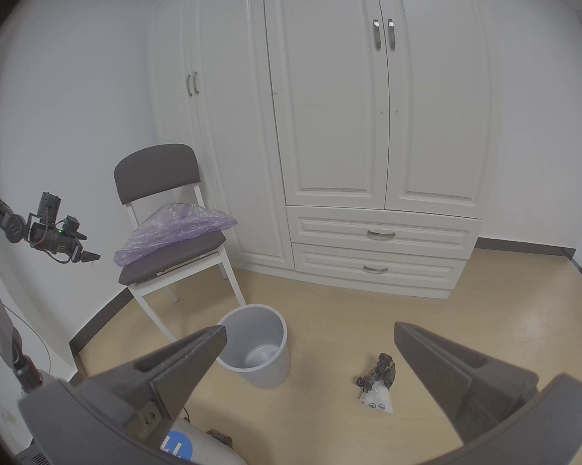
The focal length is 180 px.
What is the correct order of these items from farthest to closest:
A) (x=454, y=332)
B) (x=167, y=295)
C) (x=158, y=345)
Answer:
1. (x=167, y=295)
2. (x=158, y=345)
3. (x=454, y=332)

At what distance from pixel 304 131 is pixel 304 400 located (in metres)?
0.921

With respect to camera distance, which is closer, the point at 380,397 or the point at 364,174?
the point at 380,397

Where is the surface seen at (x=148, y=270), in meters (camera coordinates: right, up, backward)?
(-0.445, -0.113, -0.484)

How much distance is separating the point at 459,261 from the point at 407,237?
27.4 centimetres

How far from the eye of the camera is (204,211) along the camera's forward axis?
69.5cm

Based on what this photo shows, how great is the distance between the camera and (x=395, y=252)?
2.222ft

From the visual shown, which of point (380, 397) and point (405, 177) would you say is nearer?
point (380, 397)

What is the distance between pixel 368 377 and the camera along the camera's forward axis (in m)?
0.430

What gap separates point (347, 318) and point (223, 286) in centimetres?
71.2

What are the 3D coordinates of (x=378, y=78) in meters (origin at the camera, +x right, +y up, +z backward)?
(0.258, 0.481, -0.424)

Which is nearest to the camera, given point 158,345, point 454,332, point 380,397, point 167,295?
point 380,397

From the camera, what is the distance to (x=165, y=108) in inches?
30.27

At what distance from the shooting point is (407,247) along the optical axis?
64.3cm

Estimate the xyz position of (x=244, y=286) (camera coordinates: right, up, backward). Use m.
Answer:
(-0.264, -0.306, -1.009)

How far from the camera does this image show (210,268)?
1203 mm

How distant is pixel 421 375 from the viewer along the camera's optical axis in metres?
0.056

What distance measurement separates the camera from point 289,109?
0.581 meters

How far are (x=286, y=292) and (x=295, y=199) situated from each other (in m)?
0.486

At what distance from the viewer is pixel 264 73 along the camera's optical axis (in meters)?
0.541

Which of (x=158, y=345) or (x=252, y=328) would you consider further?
(x=158, y=345)

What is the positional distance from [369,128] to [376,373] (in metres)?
0.769

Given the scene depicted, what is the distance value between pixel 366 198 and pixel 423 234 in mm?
266
